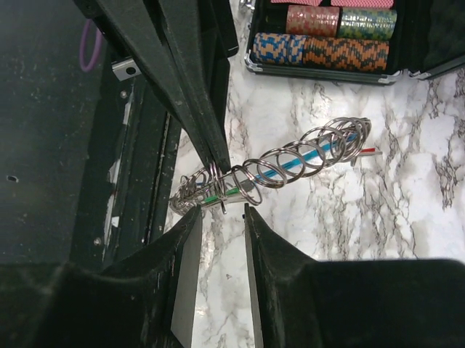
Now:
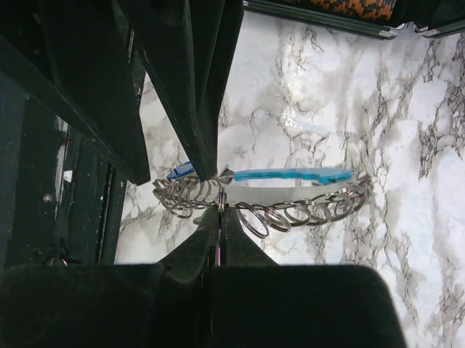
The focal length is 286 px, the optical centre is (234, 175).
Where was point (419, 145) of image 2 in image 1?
[437, 176]
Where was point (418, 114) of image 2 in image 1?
[431, 148]
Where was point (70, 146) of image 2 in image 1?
[118, 195]
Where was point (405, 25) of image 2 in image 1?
[400, 72]
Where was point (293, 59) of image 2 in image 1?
[306, 109]
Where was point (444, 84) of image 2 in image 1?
[451, 118]
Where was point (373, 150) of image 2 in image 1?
[390, 183]
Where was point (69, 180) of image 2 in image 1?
[116, 225]
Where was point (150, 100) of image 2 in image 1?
[185, 153]
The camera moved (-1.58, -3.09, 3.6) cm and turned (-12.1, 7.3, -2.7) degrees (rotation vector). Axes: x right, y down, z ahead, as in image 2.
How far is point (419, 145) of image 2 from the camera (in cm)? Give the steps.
Same point in image 1: (437, 176)
Lens distortion: small
With the camera's turn undone = (437, 176) rotated by (12.1, -7.3, 2.7) degrees = (391, 125)
Parallax in x = 391 − 419 = -28 px
Pixels from centre = 391 − 234 = 157 px
Depth = (focal length × move right − pixels from centre × move ahead) / parallax = (286 × (-1.58) − 157 × 3.6) / (-28) = (-451.88 − 565.2) / (-28) = -1017.08 / (-28) = 36.3 cm
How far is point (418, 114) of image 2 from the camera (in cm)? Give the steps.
Same point in image 1: (431, 148)
Lens distortion: small
With the camera's turn undone = (431, 148) rotated by (12.1, -7.3, 2.7) degrees = (390, 98)
Parallax in x = 390 − 418 = -28 px
Pixels from centre = 390 − 234 = 156 px
Depth = (focal length × move right − pixels from centre × move ahead) / parallax = (286 × (-1.58) − 156 × 3.6) / (-28) = (-451.88 − 561.6) / (-28) = -1013.48 / (-28) = 36.2 cm
